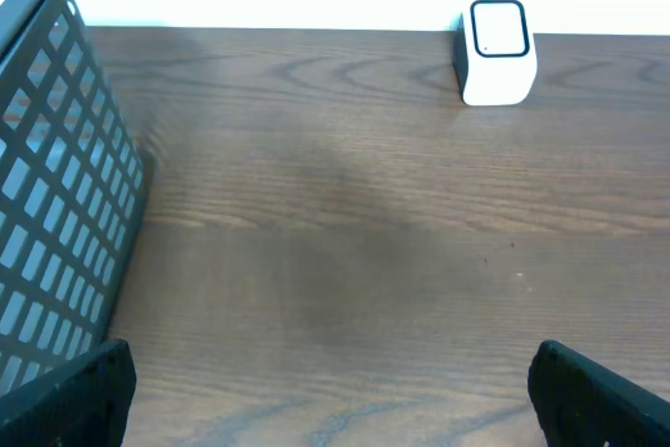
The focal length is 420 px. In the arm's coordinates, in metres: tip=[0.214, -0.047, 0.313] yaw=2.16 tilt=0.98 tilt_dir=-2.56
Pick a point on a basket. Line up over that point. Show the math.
Basket: at (31, 189)
Spot straight below the gripper: (319, 432)
Error right in the image ≈ -0.193 m
Error up in the image ≈ 0.131 m
Image right, in the arm's axes = (cos(yaw), sin(yaw)) = (cos(2.16), sin(2.16)) = (-0.556, 0.831)
Image up, in the arm's axes = (-sin(yaw), cos(yaw)) = (-0.831, -0.556)
Move = error right × image right + error up × image up = -0.193 × (-0.556, 0.831) + 0.131 × (-0.831, -0.556) = (-0.002, -0.233) m
Target = tip + move = (0.214, -0.047) + (-0.002, -0.233) = (0.212, -0.280) m
Distance to move = √((-0.002)² + (-0.233)²) = 0.233 m
Lined up already (within 0.02 m)? 0.233 ≥ 0.02, so no
